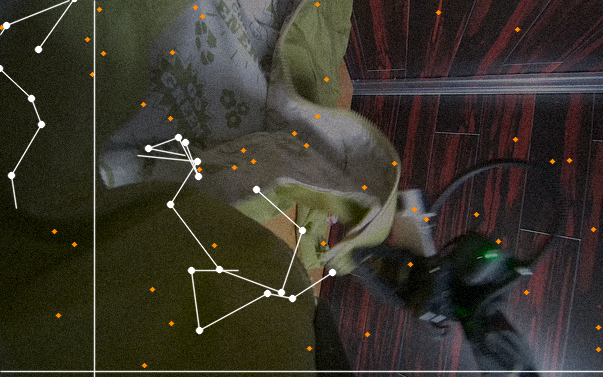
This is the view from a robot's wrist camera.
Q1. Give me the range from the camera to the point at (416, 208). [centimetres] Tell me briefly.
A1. That's 27.7 cm.

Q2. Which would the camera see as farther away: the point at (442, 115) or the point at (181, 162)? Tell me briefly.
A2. The point at (442, 115) is further away.

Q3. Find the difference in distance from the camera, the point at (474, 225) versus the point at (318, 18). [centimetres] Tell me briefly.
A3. Around 28.4 cm, I think.

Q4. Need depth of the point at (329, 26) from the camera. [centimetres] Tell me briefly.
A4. It's about 33.6 cm away.

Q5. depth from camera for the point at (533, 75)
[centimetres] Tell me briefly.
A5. 53.6 cm, roughly.

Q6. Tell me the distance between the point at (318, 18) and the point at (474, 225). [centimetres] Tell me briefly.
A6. I get 60.5 cm.

